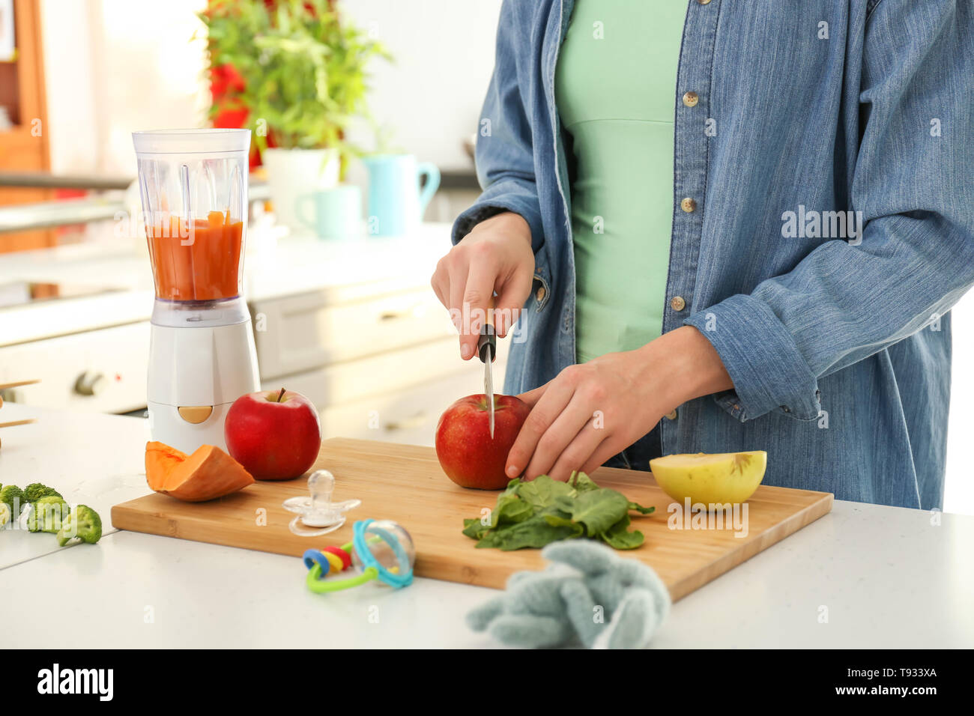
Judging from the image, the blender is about 0.3 metres long.
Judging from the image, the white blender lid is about 0.1 metres long.
